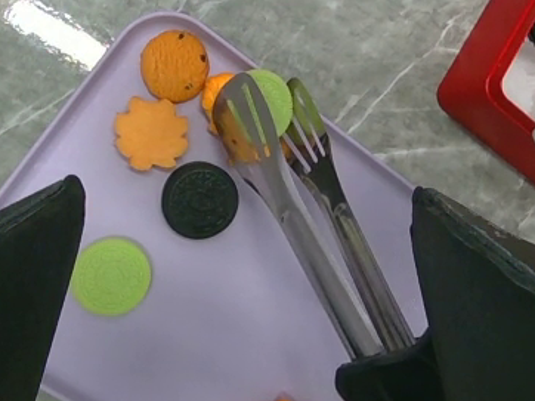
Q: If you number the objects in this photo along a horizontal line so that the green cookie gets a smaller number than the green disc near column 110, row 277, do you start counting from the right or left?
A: right
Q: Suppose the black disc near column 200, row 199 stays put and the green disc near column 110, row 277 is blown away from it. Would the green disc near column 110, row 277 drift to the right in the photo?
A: no
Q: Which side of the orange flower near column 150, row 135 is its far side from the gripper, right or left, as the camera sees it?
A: left
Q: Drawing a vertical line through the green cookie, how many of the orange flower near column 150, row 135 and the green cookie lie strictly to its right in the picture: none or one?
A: none
